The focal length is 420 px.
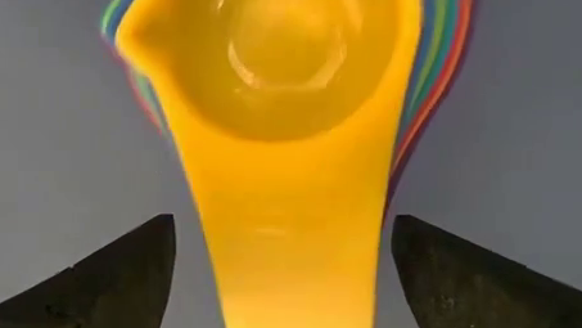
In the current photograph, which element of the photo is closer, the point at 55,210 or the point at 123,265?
the point at 123,265

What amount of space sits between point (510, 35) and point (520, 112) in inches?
1.03

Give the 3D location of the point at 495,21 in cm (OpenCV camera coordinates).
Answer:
(6.8, -4.8, 14.7)

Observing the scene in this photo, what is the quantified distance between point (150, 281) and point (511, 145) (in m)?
0.13

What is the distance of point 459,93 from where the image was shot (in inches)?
5.89

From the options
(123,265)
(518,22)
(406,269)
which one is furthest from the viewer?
(518,22)

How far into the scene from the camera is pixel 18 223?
6.46 inches

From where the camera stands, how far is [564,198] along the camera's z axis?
0.15 meters

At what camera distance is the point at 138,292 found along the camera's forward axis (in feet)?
0.25

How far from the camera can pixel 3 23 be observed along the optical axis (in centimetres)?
15.6

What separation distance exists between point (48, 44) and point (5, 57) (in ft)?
0.07

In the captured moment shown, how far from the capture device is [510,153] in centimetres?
15.1

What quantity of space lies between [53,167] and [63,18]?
0.196 feet

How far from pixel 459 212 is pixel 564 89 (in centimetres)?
5.3

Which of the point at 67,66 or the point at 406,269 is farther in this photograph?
the point at 67,66

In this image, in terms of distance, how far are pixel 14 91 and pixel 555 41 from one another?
0.20 metres

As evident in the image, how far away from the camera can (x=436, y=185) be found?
6.03 inches

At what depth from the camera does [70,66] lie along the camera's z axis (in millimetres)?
156

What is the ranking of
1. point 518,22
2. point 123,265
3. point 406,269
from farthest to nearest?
point 518,22 → point 406,269 → point 123,265

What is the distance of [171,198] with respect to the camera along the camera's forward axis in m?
0.16

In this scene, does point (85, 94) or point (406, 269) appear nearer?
point (406, 269)

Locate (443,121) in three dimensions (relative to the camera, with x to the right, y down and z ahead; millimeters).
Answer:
(53, -15, 151)

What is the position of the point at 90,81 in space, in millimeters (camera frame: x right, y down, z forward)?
(-79, -32, 156)
